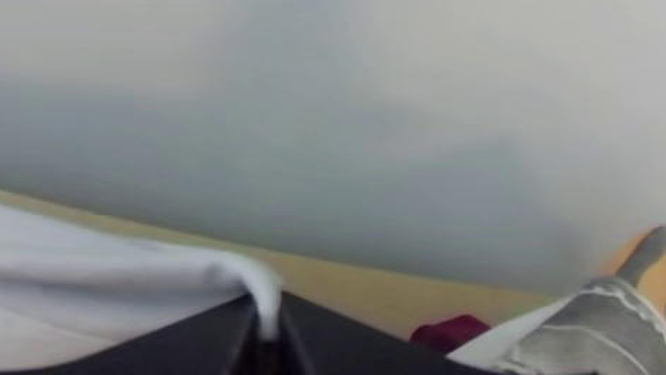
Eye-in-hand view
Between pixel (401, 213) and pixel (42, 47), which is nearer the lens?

pixel (42, 47)

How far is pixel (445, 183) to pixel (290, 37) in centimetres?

17.1 centimeters

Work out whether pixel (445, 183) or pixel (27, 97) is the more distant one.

pixel (445, 183)

